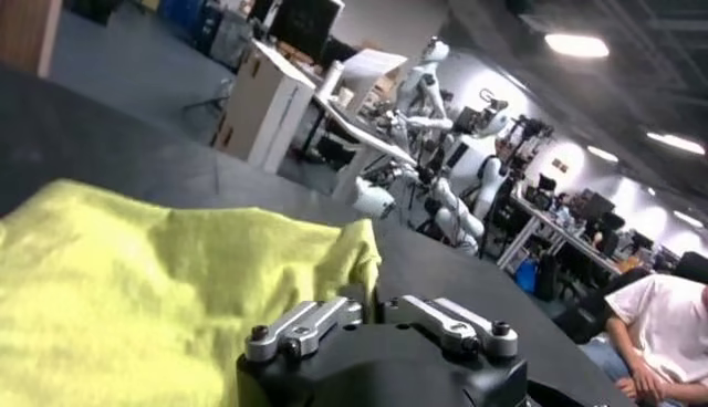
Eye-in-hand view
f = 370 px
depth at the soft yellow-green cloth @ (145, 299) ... 11.0 in
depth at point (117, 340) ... 10.1 in
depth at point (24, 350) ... 8.8 in
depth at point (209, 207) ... 17.9 in
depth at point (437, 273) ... 22.4 in
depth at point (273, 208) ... 20.8 in
